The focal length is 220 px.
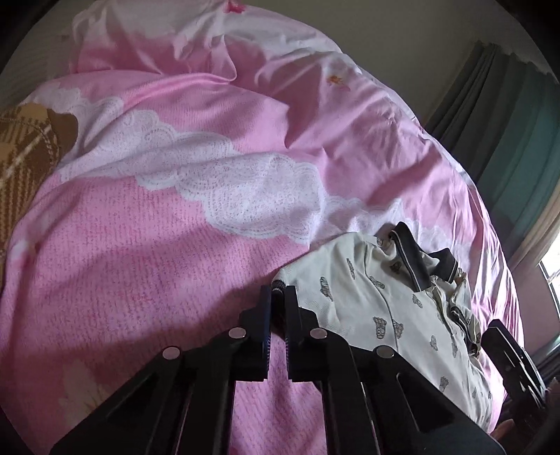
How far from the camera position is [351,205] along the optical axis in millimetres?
268

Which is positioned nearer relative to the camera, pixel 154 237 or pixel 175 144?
pixel 154 237

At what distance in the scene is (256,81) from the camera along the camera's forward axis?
0.290 meters

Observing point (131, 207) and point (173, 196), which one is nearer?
point (131, 207)

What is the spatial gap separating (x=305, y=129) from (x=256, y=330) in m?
0.297

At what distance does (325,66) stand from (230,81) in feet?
0.553

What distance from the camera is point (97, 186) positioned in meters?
0.101

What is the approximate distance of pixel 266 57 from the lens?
0.270 metres

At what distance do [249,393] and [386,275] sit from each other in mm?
208

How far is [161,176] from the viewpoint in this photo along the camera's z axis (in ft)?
0.430

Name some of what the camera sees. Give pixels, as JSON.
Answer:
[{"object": "brown plaid cushion", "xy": [24, 147]}]

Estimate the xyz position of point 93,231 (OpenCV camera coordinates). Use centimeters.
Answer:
(-10.4, -0.4, 8.9)

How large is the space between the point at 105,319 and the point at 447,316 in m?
0.381

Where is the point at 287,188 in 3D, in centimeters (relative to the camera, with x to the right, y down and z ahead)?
(1.1, -4.9, 21.5)

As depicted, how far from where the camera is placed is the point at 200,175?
152mm

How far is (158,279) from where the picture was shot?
9.6cm

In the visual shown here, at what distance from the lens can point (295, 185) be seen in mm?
224

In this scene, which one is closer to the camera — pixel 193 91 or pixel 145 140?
pixel 145 140
